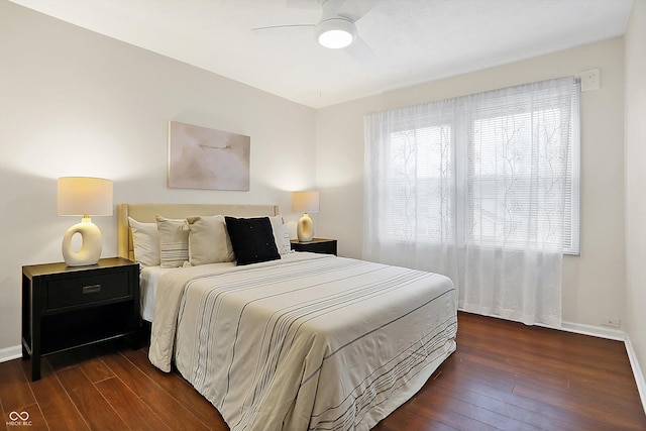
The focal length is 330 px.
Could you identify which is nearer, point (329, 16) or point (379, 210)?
point (329, 16)

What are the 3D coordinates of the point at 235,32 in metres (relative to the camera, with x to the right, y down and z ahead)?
(-0.72, -1.50, 2.71)

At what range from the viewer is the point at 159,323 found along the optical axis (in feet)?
7.50

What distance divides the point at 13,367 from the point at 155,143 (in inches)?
78.3

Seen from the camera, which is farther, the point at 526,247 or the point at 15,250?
the point at 526,247

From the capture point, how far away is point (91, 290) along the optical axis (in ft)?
7.49

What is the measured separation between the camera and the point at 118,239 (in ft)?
9.39

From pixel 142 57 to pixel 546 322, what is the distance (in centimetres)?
439

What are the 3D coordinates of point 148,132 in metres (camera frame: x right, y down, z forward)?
(-1.61, -0.77, 3.07)

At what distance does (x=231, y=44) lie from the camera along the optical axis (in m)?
2.91

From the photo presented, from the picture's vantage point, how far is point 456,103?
3.50m

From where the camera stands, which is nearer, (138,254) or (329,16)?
(329,16)

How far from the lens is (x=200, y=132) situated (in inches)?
133

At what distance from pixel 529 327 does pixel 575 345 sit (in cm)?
41

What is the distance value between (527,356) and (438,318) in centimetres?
80

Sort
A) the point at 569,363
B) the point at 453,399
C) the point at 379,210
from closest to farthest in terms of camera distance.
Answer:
1. the point at 453,399
2. the point at 569,363
3. the point at 379,210

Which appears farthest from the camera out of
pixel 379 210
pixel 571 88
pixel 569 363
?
pixel 379 210

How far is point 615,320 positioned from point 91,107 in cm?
470

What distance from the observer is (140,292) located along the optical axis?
2586 mm

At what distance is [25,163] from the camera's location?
94.7 inches

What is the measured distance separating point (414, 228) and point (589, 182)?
1630 millimetres

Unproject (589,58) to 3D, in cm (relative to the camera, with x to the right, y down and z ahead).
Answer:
(231, -136, 286)

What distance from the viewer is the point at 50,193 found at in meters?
2.51
